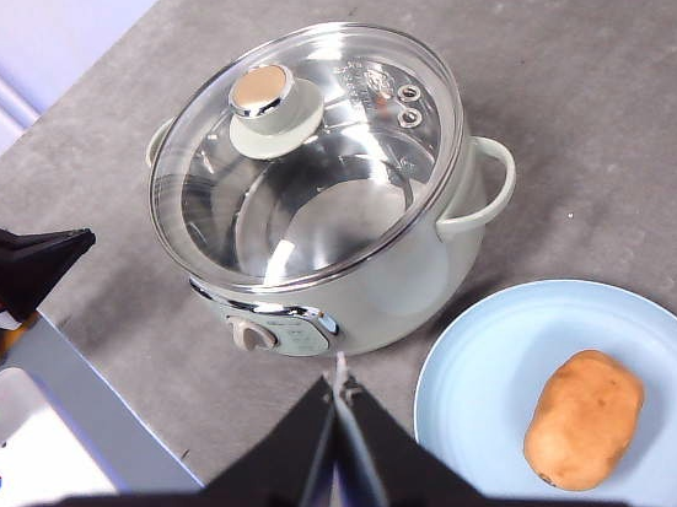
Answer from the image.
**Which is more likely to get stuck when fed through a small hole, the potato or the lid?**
the lid

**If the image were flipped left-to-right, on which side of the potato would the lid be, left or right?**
right

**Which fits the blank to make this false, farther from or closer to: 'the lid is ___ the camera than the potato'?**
closer to

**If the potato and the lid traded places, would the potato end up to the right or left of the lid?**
left

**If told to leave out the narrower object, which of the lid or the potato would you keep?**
the lid

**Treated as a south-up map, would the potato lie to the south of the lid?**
no

